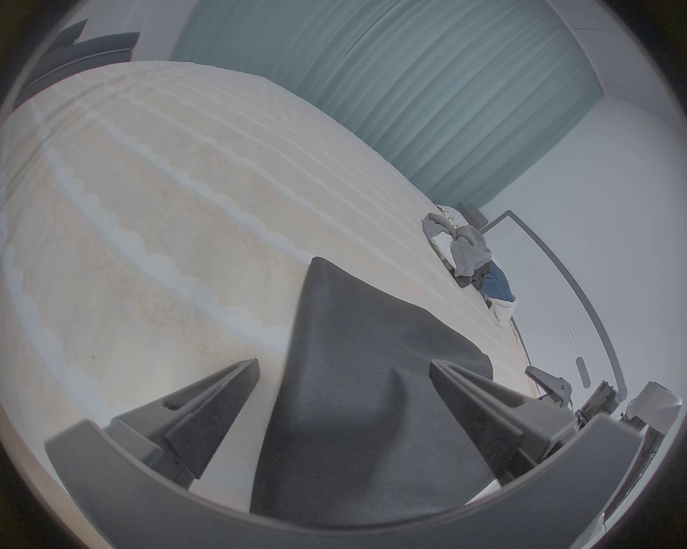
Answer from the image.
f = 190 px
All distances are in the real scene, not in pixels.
Distance of point [319, 367] relative to point [194, 179]? Answer in a sentence. -> Point [194, 179] and point [319, 367] sit about 18.0 cm from each other.
How distant is point [290, 430] from point [472, 263]? Answer in a sentence. -> The straight-line distance between point [472, 263] and point [290, 430] is 48.5 cm.
Is point [209, 254] in excess of 20 cm from the lens? -> no
Which has more distance from the camera: point [194, 179] or point [472, 263]? Answer in a sentence. -> Depth comparison of point [472, 263] and point [194, 179]: the farther is point [472, 263].
Please determine how far apart point [209, 254] and point [245, 379] are. Answer in a sentence. -> Point [245, 379] lies at a distance from point [209, 254] of about 8.0 cm.
